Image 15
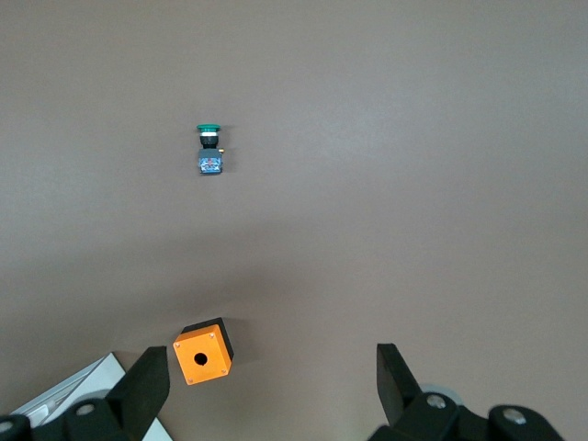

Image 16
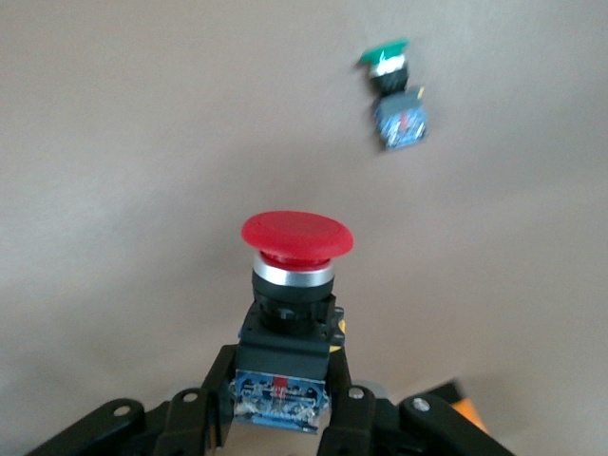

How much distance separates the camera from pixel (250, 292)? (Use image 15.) 63.3 centimeters
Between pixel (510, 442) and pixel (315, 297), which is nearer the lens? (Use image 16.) pixel (315, 297)
